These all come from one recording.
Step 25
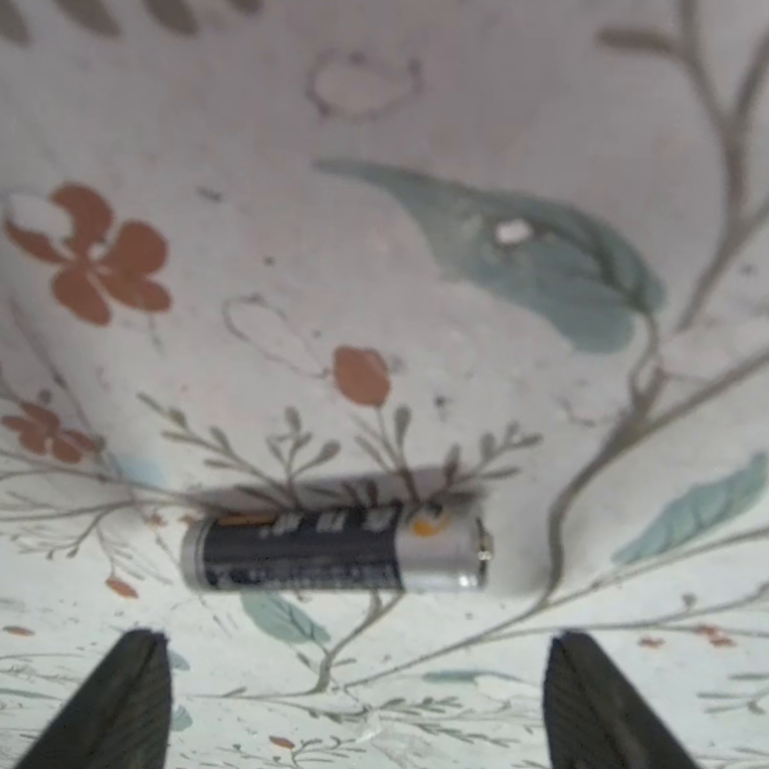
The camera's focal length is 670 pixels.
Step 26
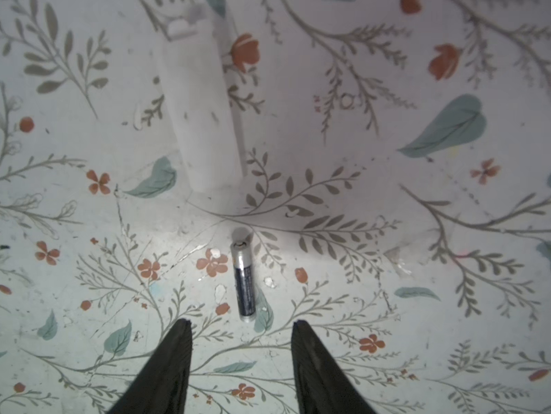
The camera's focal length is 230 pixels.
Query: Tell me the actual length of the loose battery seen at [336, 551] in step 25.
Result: Around 4.4 centimeters.
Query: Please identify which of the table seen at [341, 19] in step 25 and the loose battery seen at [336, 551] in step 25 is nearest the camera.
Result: The table.
